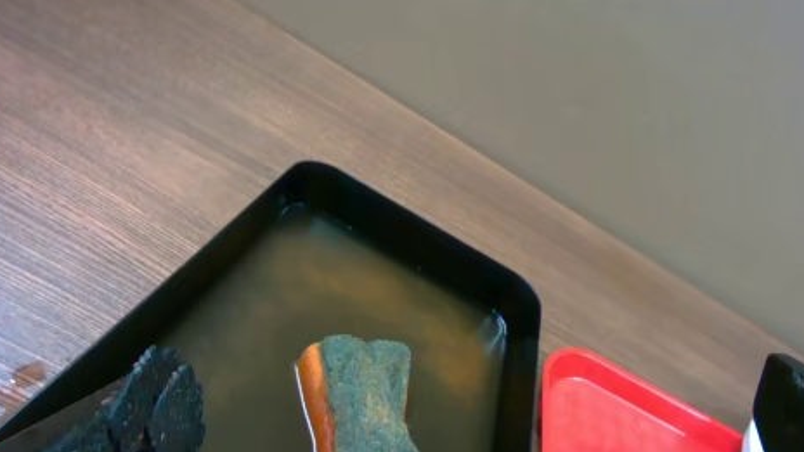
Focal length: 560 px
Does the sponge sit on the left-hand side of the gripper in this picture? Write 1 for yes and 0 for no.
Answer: 1
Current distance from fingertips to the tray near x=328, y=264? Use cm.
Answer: 28.3 cm.
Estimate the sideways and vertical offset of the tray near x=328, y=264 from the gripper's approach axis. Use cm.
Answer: Left by 9.6 cm and down by 13.0 cm.
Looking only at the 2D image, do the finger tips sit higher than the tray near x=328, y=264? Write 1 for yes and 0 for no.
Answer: 0.
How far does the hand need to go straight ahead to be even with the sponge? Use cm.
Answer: 13.2 cm.
